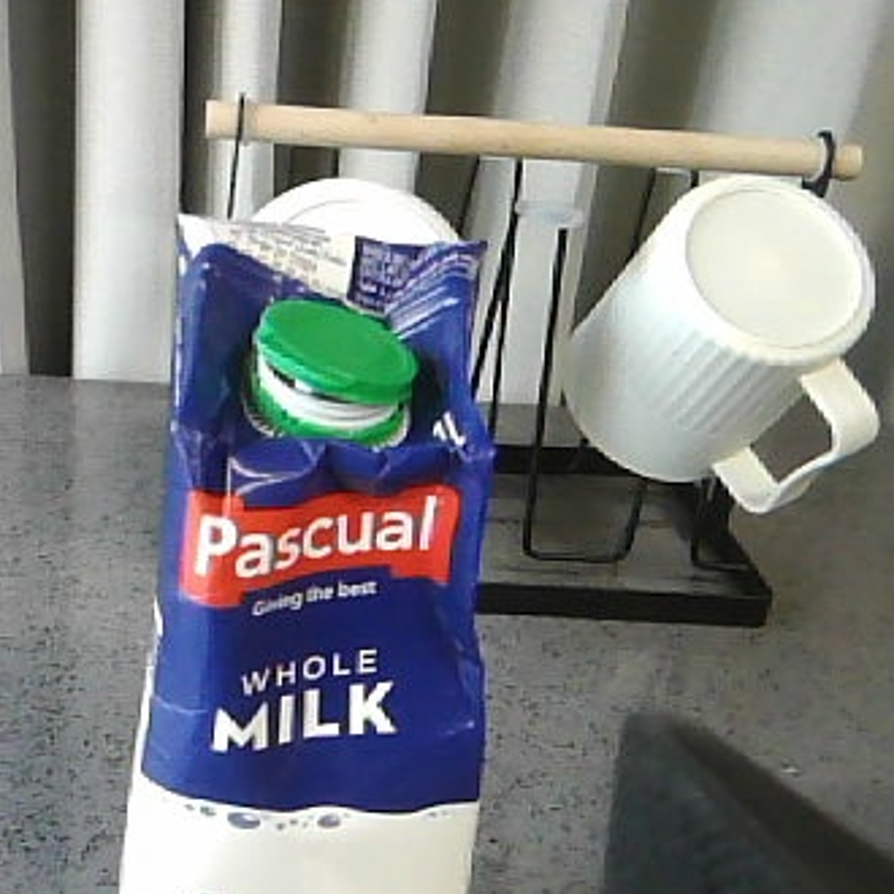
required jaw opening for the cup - 99 millimeters
